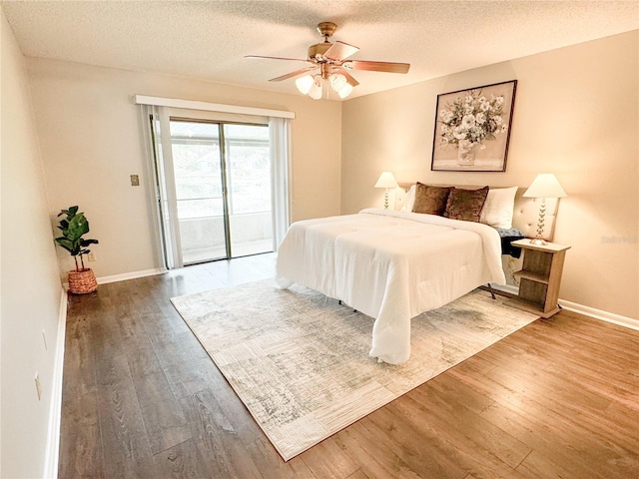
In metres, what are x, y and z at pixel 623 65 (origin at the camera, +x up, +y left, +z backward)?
(1.41, -2.46, -2.61)

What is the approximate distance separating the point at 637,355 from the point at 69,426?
12.1 feet

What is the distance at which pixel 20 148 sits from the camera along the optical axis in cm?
224

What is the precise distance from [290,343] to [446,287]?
132 centimetres

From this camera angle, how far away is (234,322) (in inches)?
111

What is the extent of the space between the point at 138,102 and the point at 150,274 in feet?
6.71

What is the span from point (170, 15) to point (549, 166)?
3.50 metres

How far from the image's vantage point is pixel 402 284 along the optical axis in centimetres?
218

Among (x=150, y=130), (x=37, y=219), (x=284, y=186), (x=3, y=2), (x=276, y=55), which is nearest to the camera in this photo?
(x=3, y=2)

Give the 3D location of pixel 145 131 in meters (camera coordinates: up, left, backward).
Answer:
(1.27, 2.04, -3.78)

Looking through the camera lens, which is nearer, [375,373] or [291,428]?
[291,428]

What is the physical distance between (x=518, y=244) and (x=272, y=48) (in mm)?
2916

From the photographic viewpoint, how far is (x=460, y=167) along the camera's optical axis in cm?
382

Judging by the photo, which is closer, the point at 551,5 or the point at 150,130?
the point at 551,5

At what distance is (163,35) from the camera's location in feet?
8.68

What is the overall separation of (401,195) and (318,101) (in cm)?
208

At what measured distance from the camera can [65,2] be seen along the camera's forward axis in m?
2.13

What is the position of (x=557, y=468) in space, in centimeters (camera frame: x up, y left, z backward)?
(-105, -109, -148)

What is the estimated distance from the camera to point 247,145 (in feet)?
15.6

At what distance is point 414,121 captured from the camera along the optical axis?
14.1 feet

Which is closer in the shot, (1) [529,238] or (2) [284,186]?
(1) [529,238]

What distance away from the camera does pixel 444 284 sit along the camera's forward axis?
8.39ft

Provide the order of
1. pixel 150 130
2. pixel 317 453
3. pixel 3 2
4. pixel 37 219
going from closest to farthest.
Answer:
pixel 317 453 → pixel 3 2 → pixel 37 219 → pixel 150 130
